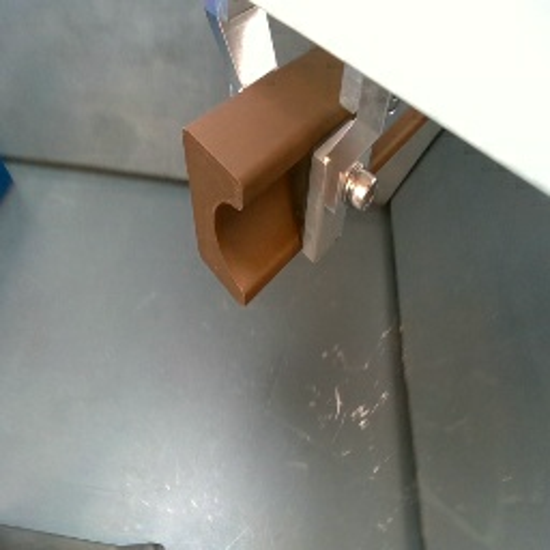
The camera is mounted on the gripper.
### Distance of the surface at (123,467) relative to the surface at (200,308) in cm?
8.8

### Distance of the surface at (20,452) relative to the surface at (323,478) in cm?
17.2

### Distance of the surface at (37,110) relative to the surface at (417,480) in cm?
36.4

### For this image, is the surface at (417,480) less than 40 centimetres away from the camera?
yes

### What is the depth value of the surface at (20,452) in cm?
19.0

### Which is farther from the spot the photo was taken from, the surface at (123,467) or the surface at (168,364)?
surface at (168,364)

